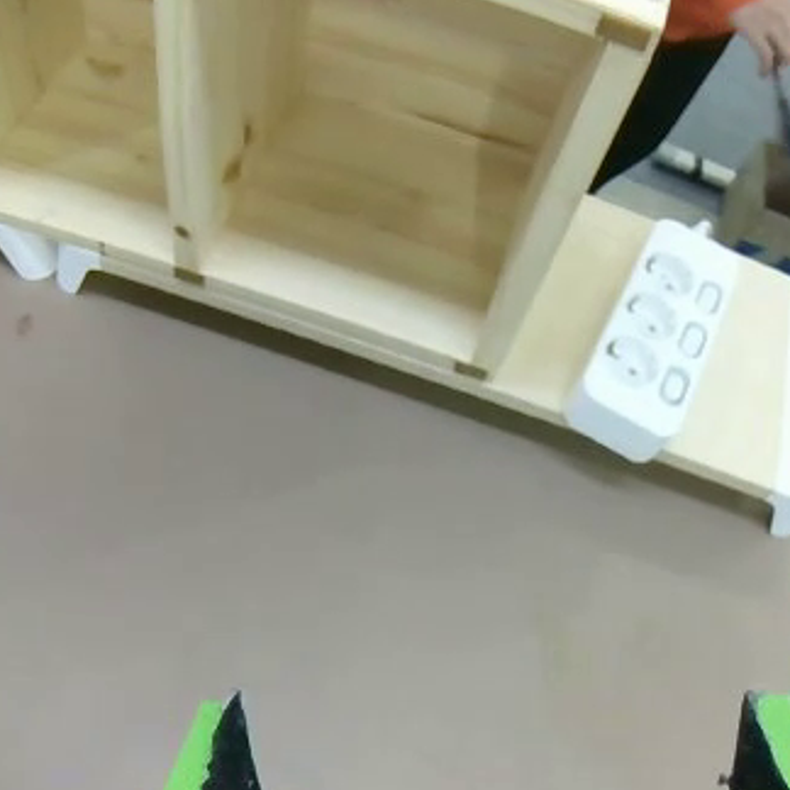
Estimate the white power strip at (630, 401)'s real width, not how big it looks in the image. Measure in cm. 6.9 centimetres wide.
Report the depth value at the white power strip at (630, 401). Measure in cm. Around 53.1 centimetres.
